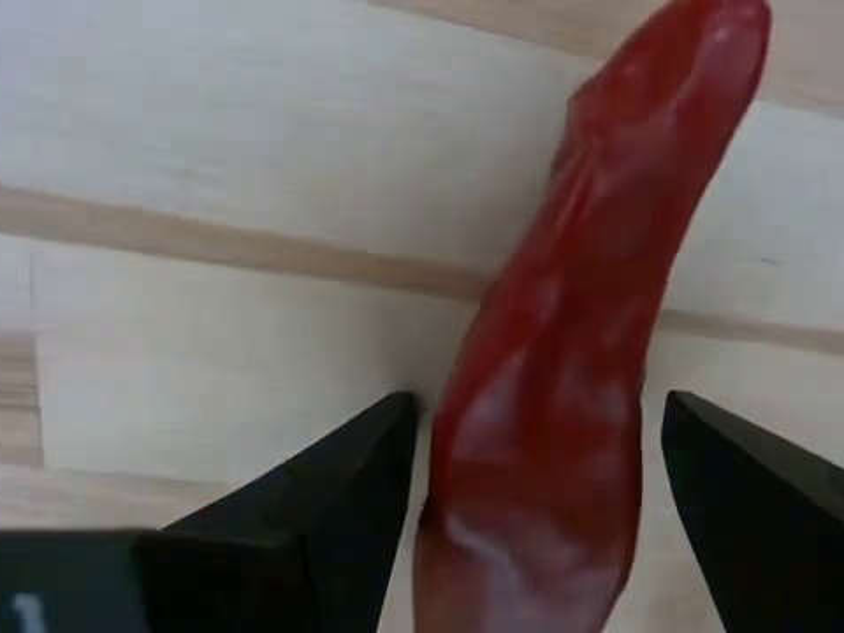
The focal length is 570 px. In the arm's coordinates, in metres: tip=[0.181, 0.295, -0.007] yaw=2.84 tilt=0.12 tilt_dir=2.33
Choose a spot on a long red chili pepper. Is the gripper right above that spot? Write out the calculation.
Long red chili pepper: pixel (595, 352)
Spot straight below the gripper: (535, 415)
Gap right in the picture ~ 0.005 m
Gap up in the picture ~ 0.022 m
Picture right, in the arm's axes = (cos(yaw), sin(yaw)) = (cos(2.84), sin(2.84)) = (-0.955, 0.297)
Picture up, in the arm's axes = (-sin(yaw), cos(yaw)) = (-0.297, -0.955)
Move = gap right * picture right + gap up * picture up = 0.005 * (-0.955, 0.297) + 0.022 * (-0.297, -0.955) = (-0.011, -0.020) m
Target = tip + move = (0.181, 0.295) + (-0.011, -0.020) = (0.170, 0.275) m
Length of the move = sqrt((-0.011)**2 + (-0.020)**2) = 0.023 m
Lined up (within 0.02 m)? 0.023 >= 0.02, so no
